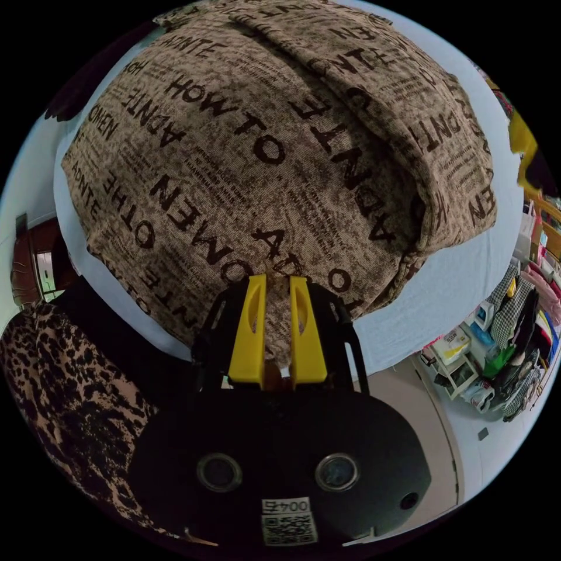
### how much deeper in the frame is the spot at (139, 342) than the spot at (267, 163)
Round it. Reply in plain English.
The spot at (139, 342) is 14cm farther back.

### If I'm looking through this camera, how far away is the spot at (303, 191)? Round it. Reply in plain English.
Estimated at 14cm.

### Compute the depth difference, the spot at (162, 231) minus the spot at (362, 152). Round it. Reply in plain English.
4cm behind.

### How much distance separates the camera from the spot at (367, 210)? Round it. Reply in plain English.
It's roughly 14cm from the lens.

